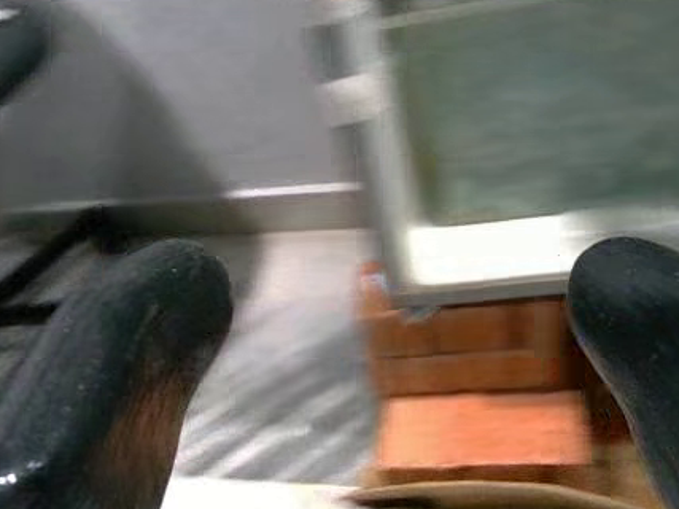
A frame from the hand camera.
Straight-line distance, the surface at (643, 455) to the surface at (245, 412)? Give it in mm.
796 millimeters.
Depth reading at the surface at (306, 452)? Give it in mm.
782 millimeters.
Depth check: which is nearer the camera, the surface at (643, 455) or the surface at (566, 431)?
The surface at (643, 455).
Estimate how far from the lens the surface at (245, 412) is. Give it in mm.
846 millimeters.
Would the surface at (438, 417) be farther from the viewpoint than the surface at (264, 450)? Write 1 for yes and 0 for no.
0
Depth of the surface at (417, 388) from the viewer? Give it in mm.
712 millimeters.
